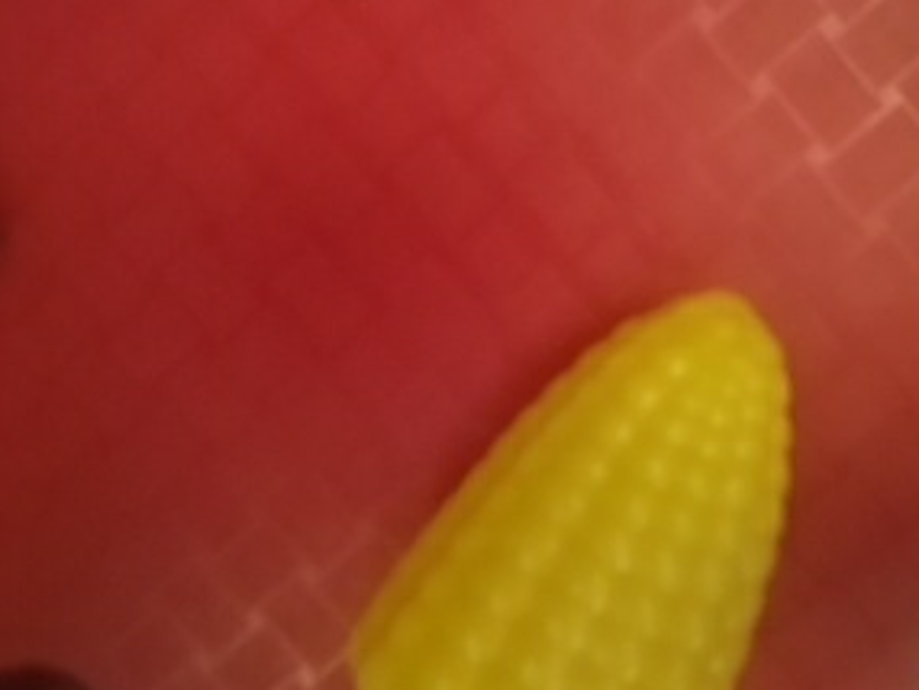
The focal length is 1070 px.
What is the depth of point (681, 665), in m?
0.081
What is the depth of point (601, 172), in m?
0.100
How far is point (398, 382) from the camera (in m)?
0.105
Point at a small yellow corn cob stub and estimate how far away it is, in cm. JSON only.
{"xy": [591, 572], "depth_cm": 7.9}
